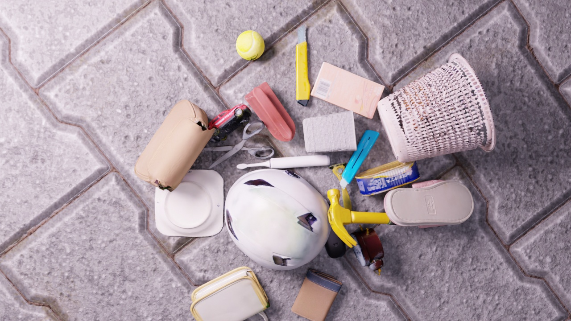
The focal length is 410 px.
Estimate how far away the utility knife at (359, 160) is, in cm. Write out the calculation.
Opposite edges: (374, 130), (341, 187)
Physical size across the line of sight ≈ 15.5 cm
Size in the image = √((374 − 341)² + (187 − 130)²) = 66 px
Distance from the camera = focal length × physical size / size in the image = 410 × 15.5 / 66 = 96.3 cm
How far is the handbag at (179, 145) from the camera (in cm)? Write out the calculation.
Opposite edges: (201, 108), (150, 184)
Physical size across the line of sight ≈ 20.1 cm
Size in the image = √((201 − 150)² + (184 − 108)²) = 92 px
Distance from the camera = focal length × physical size / size in the image = 410 × 20.1 / 92 = 89.6 cm
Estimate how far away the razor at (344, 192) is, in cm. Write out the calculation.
Opposite edges: (338, 163), (344, 208)
Physical size across the line of sight ≈ 10.8 cm
Size in the image = √((344 − 338)² + (208 − 163)²) = 45 px
Distance from the camera = focal length × physical size / size in the image = 410 × 10.8 / 45 = 98.4 cm
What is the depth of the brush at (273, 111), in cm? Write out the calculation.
Opposite edges: (254, 88), (290, 140)
Physical size across the line of sight ≈ 14.7 cm
Size in the image = √((290 − 254)² + (140 − 88)²) = 63 px
Distance from the camera = focal length × physical size / size in the image = 410 × 14.7 / 63 = 95.7 cm
